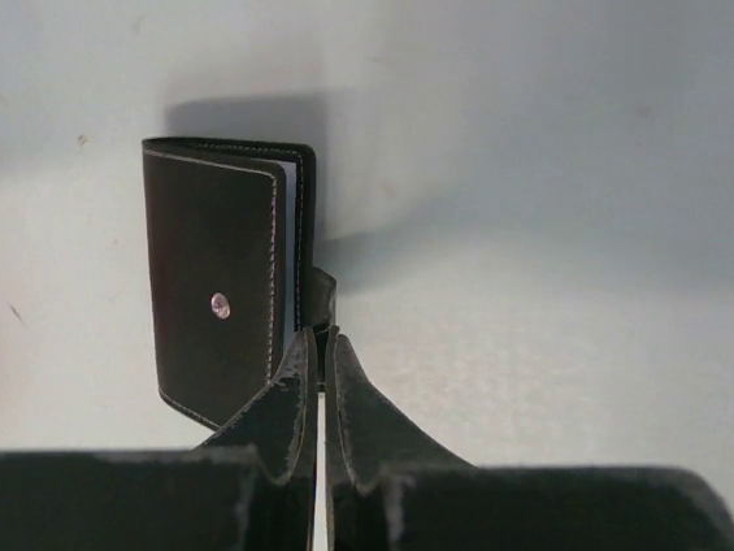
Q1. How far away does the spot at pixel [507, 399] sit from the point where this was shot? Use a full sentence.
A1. From the viewpoint of this photo, the spot at pixel [507, 399] is 188 millimeters away.

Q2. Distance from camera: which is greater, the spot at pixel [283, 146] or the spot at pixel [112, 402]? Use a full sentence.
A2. Of the spot at pixel [283, 146] and the spot at pixel [112, 402], the one with the larger depth is the spot at pixel [112, 402].

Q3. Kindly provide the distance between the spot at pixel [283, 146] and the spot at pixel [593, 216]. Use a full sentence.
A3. The spot at pixel [283, 146] and the spot at pixel [593, 216] are 100 millimeters apart.

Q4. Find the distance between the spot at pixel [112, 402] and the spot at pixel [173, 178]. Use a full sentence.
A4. A string stretched from the spot at pixel [112, 402] to the spot at pixel [173, 178] would measure 141 millimeters.

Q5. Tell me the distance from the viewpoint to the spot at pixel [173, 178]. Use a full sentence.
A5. From the lens, the spot at pixel [173, 178] is about 195 millimeters away.

